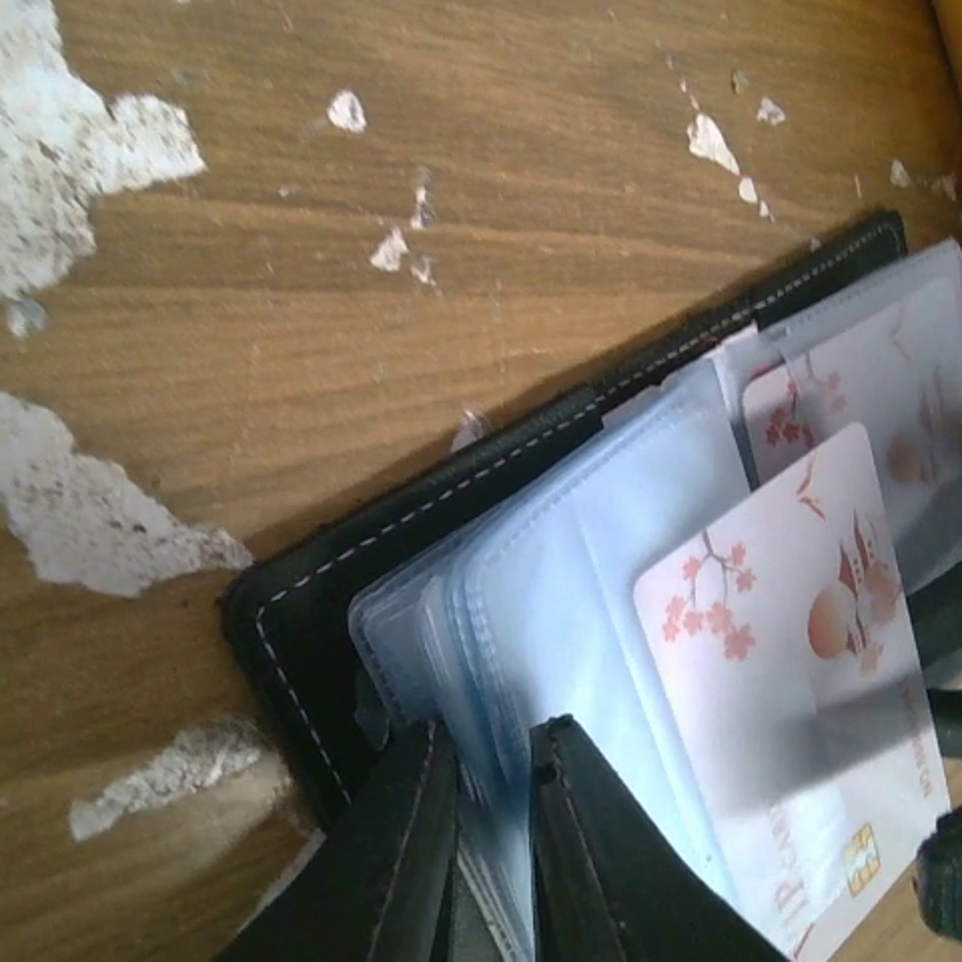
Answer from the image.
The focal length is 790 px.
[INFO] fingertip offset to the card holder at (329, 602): 1.8 centimetres to the left, 2.2 centimetres up, 0.3 centimetres forward
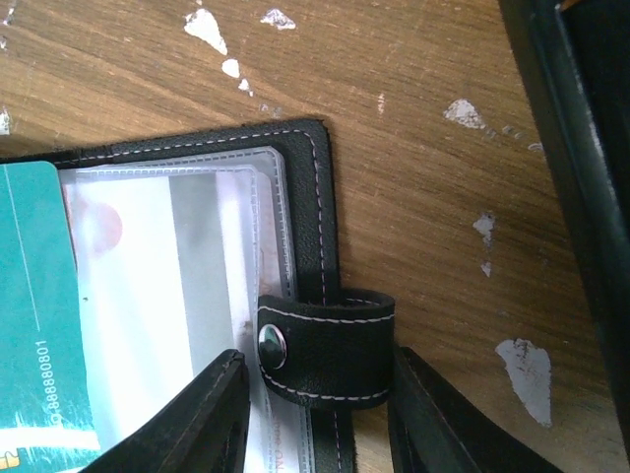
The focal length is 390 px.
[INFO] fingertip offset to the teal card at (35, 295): 7.7 centimetres to the left, 1.2 centimetres up, 1.5 centimetres forward
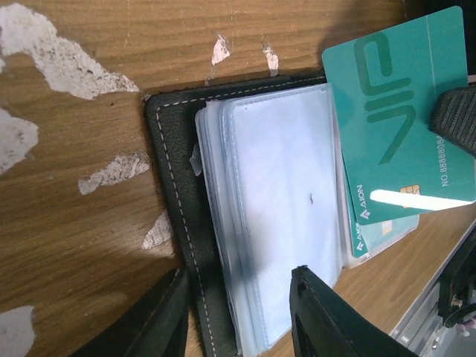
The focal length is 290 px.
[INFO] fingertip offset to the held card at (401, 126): 7.1 centimetres to the right, 3.9 centimetres up, 5.3 centimetres forward
